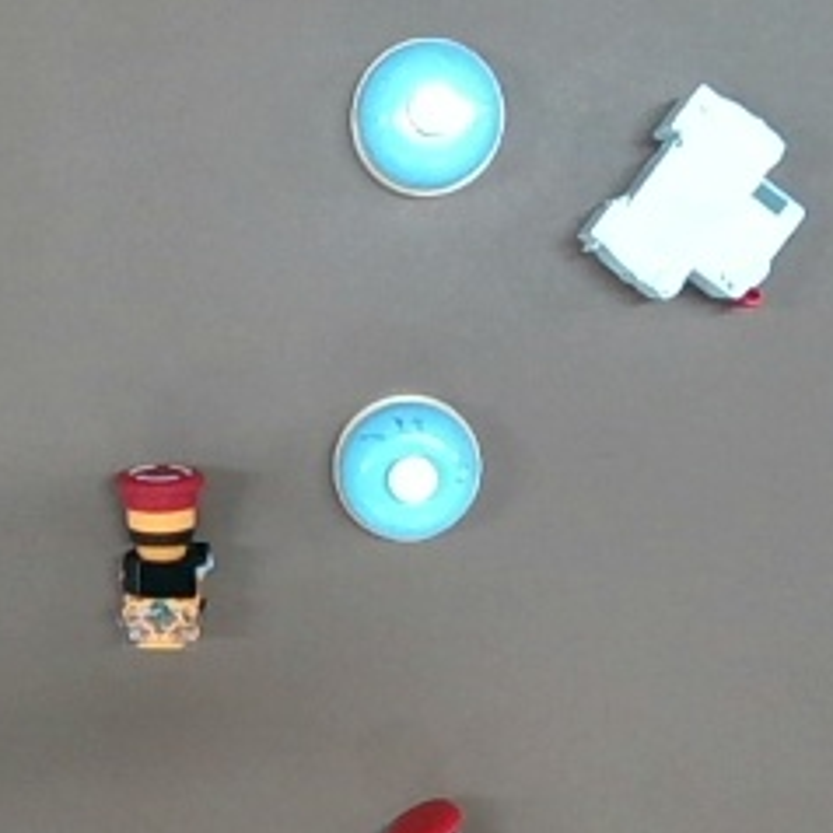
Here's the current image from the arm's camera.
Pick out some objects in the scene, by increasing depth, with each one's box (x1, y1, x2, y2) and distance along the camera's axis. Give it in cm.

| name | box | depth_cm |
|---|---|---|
| small blue bowl | [350, 38, 504, 196] | 53.6 |
| white toy car | [581, 84, 805, 304] | 54.4 |
| small blue bowl | [332, 396, 483, 542] | 56.5 |
| toy figurine | [119, 466, 214, 651] | 58.6 |

